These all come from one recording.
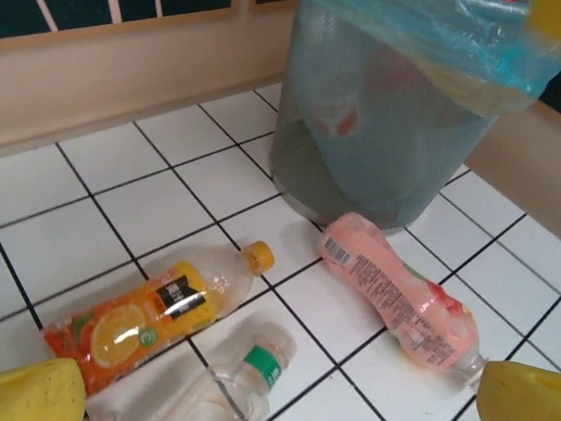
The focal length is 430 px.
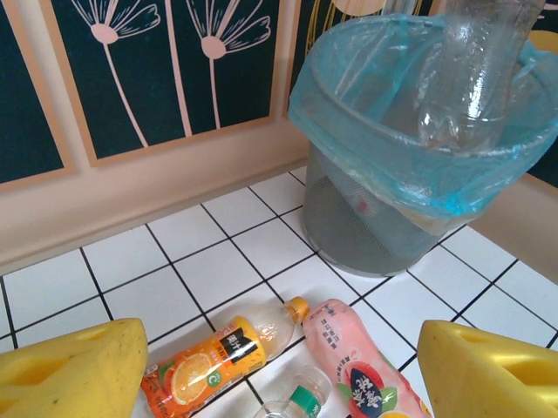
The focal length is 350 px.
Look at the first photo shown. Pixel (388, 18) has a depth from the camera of 30.6 cm.
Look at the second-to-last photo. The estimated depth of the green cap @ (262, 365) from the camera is 33.3 cm.
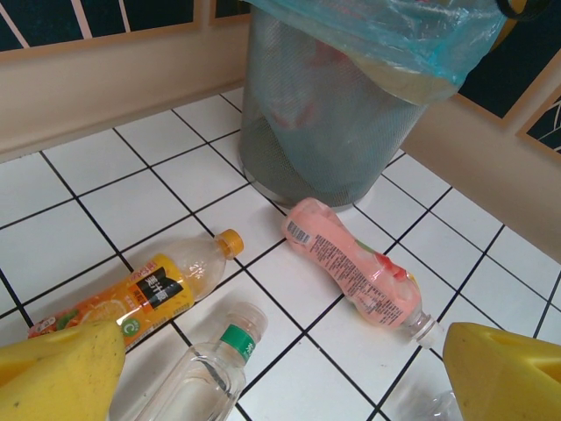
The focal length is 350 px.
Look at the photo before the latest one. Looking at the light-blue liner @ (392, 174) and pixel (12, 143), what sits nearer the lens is the light-blue liner @ (392, 174).
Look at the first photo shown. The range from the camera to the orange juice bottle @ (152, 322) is 33.0 cm.
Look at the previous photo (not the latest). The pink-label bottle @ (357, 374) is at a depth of 35.7 cm.
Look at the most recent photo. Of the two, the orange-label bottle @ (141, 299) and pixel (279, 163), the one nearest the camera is the orange-label bottle @ (141, 299).
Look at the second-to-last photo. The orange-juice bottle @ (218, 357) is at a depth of 35.3 cm.
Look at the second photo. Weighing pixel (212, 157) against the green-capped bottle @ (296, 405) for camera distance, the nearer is the green-capped bottle @ (296, 405).
